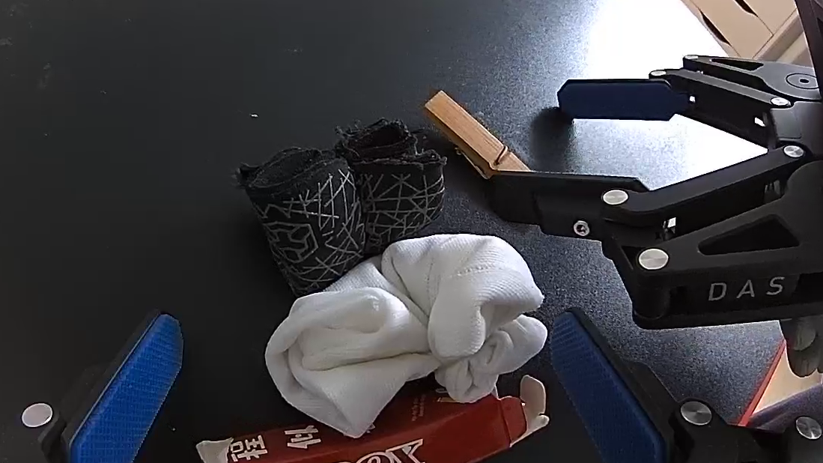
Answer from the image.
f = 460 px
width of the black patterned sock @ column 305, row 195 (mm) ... 25
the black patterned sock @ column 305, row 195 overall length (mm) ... 36
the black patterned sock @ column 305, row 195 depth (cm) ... 10.5
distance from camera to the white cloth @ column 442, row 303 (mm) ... 96
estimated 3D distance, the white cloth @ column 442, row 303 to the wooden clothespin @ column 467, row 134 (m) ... 0.086
